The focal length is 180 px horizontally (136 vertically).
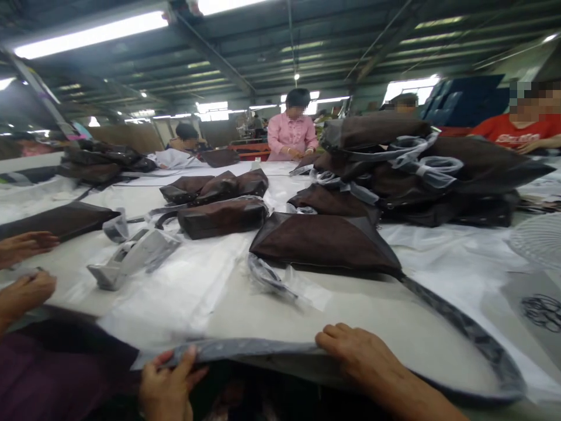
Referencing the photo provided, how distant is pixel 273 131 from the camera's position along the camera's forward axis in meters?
1.497

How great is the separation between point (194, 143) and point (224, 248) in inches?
59.59

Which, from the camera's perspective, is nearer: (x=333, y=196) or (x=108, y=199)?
(x=333, y=196)

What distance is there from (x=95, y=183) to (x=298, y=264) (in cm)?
146.9

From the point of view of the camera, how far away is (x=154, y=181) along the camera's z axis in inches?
47.92

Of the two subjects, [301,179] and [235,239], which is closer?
[235,239]

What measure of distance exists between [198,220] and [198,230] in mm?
56

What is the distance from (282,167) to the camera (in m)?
1.502

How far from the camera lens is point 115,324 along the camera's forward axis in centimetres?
33.8

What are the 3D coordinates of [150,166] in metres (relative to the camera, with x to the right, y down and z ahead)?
(-1.129, -0.507, 1.406)

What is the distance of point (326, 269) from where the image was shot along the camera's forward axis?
0.482 metres

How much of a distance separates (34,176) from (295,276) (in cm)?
180.1

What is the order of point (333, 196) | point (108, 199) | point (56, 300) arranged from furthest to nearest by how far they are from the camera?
point (108, 199)
point (333, 196)
point (56, 300)

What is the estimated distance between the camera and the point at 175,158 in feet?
4.459

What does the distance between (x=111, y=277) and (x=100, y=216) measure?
1.543ft

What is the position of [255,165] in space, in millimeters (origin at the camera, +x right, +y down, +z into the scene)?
(-202, -464, 1394)

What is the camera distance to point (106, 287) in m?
0.399

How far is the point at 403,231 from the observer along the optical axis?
0.665m

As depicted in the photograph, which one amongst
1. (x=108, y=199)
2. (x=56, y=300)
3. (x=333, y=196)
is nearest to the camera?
(x=56, y=300)

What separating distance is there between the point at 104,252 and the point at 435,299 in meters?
0.917

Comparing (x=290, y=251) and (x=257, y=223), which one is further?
(x=257, y=223)

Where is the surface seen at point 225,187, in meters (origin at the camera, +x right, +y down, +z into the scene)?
(-0.249, -0.135, 0.781)

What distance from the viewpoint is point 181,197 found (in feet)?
2.591
